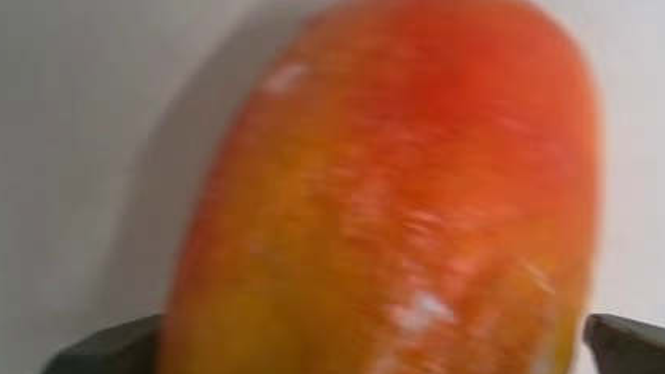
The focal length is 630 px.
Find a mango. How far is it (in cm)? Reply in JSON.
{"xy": [377, 295], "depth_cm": 6.4}
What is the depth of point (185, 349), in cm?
7.1
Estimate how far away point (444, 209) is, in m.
0.066
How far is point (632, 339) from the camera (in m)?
0.083
